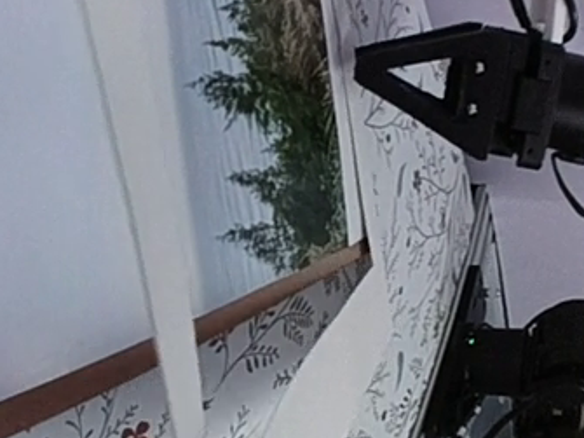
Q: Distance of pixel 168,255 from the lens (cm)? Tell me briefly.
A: From the viewpoint of this photo, pixel 168,255 is 19.8 cm away.
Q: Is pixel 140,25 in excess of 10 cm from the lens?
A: yep
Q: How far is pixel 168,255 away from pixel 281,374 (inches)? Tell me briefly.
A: The estimated distance from pixel 281,374 to pixel 168,255 is 3.8 in.
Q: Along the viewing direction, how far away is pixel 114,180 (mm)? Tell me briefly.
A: Measured from the camera, pixel 114,180 is 177 mm away.
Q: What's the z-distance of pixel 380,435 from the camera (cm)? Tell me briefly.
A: The camera sees pixel 380,435 at a depth of 37.2 cm.
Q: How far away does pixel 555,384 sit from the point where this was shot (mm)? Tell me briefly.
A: The distance from the camera to pixel 555,384 is 447 mm.
